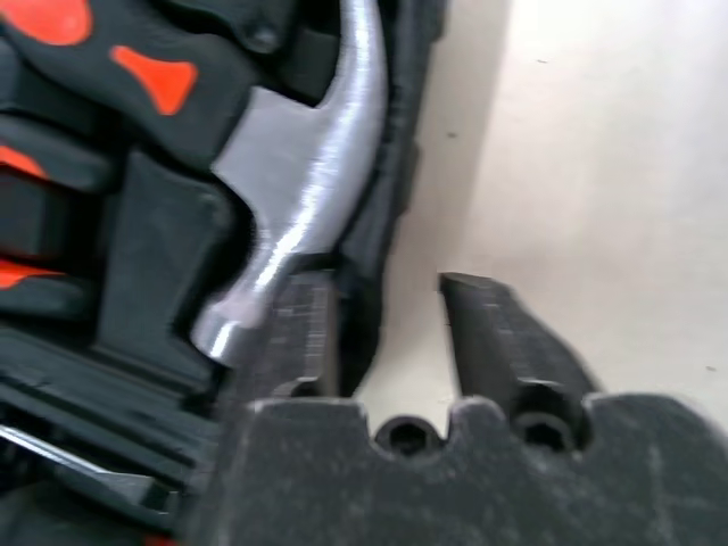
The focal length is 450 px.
Query: From the camera's point of view, how much farther is point (x=174, y=463) than point (x=354, y=511) (centimetres)?
Result: Close to 7.0 cm.
Query: Give me the depth of point (x=513, y=110). Measure in centimetres.
Result: 11.4 cm or so.
Query: For this image, determine the depth of the hammer at (x=307, y=193). Measure in centimetres.
Result: Roughly 10.6 cm from the viewpoint.
Query: What's the range from the camera to point (x=581, y=253) (centimetres)?
Result: Point (x=581, y=253) sits about 11.1 cm away.
Query: How far do you reckon the hammer at (x=307, y=193) is from point (x=394, y=124) (centimetres)?
Result: Somewhere around 2.7 cm.
Query: how far is point (x=581, y=253) from point (x=499, y=145) in real life
Measure in centimetres.
Result: Somewhere around 3.4 cm.
Query: In this picture, how far from the camera is point (x=499, y=145) (centimetres)?
Result: 11.5 cm.
Query: how far apart point (x=174, y=463) and point (x=618, y=84)
Measure in centimetres.
Result: roughly 14.6 cm
